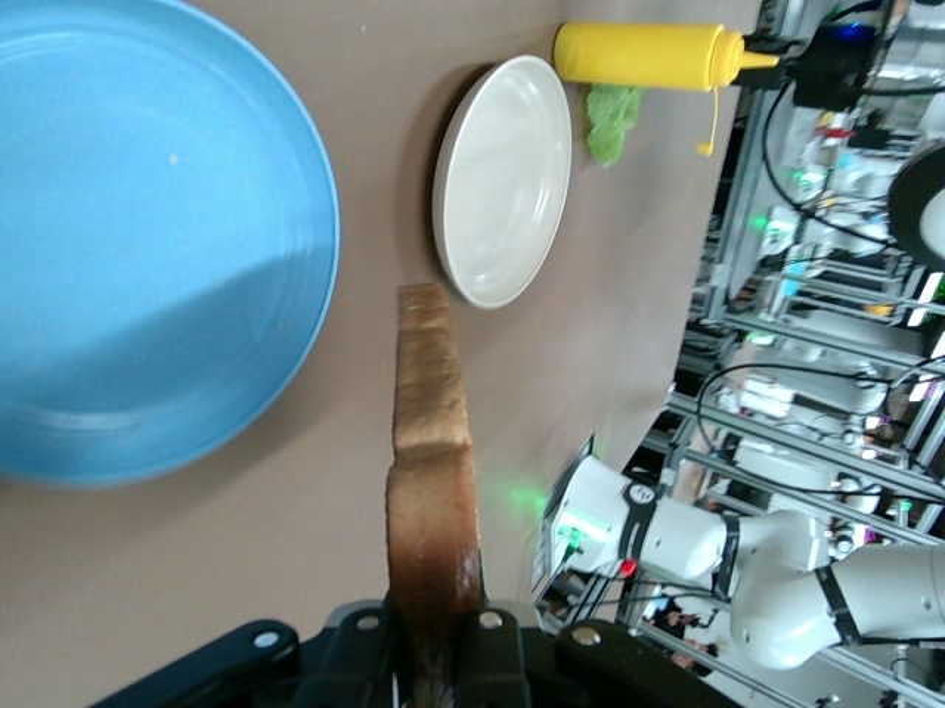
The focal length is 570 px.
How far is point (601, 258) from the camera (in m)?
0.783
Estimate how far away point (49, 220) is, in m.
0.219
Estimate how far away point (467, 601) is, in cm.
12.2
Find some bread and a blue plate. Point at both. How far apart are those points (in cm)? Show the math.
Bread: at (431, 480), depth ≈ 12.1 cm
Blue plate: at (169, 199), depth ≈ 25.6 cm
Offset across the image ≈ 16.2 cm
Depth offset = 25.6 − 12.1 = 13.5 cm
Straight-line distance = √(offset across the image² + depth offset²) = √(16.2² + 13.5²) = 21.1 cm
